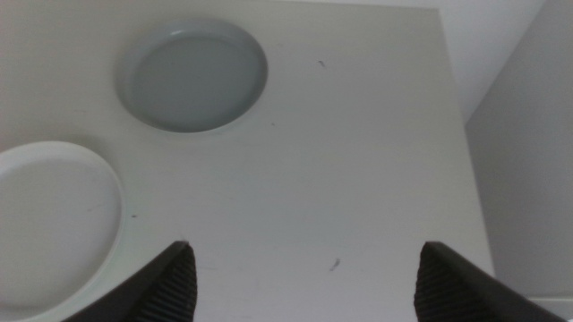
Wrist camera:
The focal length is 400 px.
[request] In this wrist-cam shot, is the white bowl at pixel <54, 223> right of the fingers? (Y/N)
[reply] N
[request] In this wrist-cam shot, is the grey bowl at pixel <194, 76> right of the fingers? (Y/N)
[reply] N
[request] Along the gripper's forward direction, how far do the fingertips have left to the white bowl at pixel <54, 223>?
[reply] Approximately 267 mm
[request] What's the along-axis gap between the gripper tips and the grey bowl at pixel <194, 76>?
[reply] Approximately 431 mm
